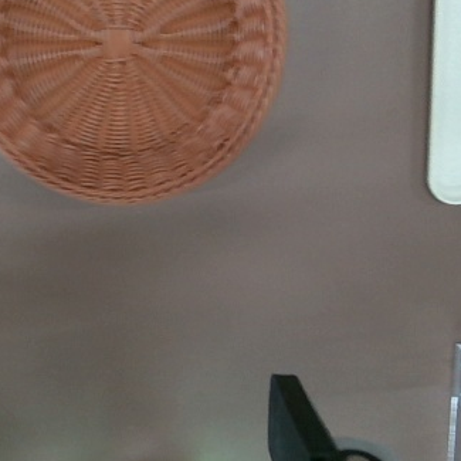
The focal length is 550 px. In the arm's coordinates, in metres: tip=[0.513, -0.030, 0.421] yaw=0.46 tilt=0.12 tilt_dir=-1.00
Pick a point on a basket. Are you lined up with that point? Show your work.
Basket: at (118, 4)
Spot straight below the gripper: (133, 147)
Offset right in the image ≈ -0.012 m
Offset up in the image ≈ 0.136 m
Image right, in the arm's axes = (cos(yaw), sin(yaw)) = (cos(0.46), sin(0.46)) = (0.896, 0.444)
Image up, in the arm's axes = (-sin(yaw), cos(yaw)) = (-0.444, 0.896)
Move = offset right · image right + offset up · image up = -0.012 · (0.896, 0.444) + 0.136 · (-0.444, 0.896) = (-0.071, 0.117) m
New position = tip + move = (0.513, -0.030) + (-0.071, 0.117) = (0.442, 0.087) m
Distance to move = √((-0.071)² + 0.117²) = 0.137 m
Lined up (within 0.02 m)? 0.137 ≥ 0.02, so no
